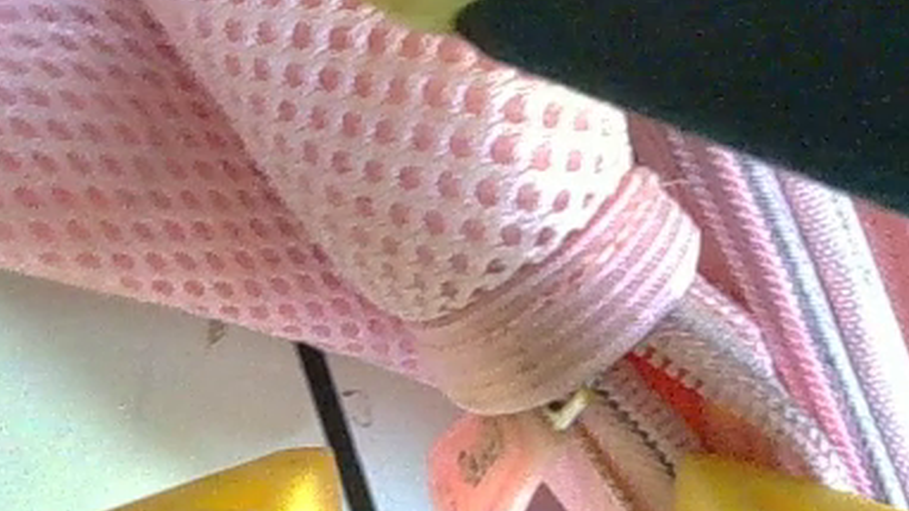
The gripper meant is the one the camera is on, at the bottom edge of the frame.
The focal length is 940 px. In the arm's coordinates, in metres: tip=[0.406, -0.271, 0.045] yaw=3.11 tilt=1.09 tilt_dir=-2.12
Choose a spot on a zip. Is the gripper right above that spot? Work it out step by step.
Zip: at (674, 376)
Going straight down, the gripper lands at: (504, 499)
Offset right in the picture ≈ 0.006 m
Offset up in the picture ≈ 0.010 m
Picture right, in the arm's axes = (cos(yaw), sin(yaw)) = (cos(3.11), sin(3.11)) = (-1.000, 0.032)
Picture up, in the arm's axes = (-sin(yaw), cos(yaw)) = (-0.032, -1.000)
Move = offset right × picture right + offset up × picture up = 0.006 × (-1.000, 0.032) + 0.010 × (-0.032, -1.000) = (-0.006, -0.010) m
Target = tip + move = (0.406, -0.271) + (-0.006, -0.010) = (0.400, -0.281) m
Length of the move = √((-0.006)² + (-0.010)²) = 0.012 m
Lined up (within 0.02 m)? 0.012 < 0.02, so yes
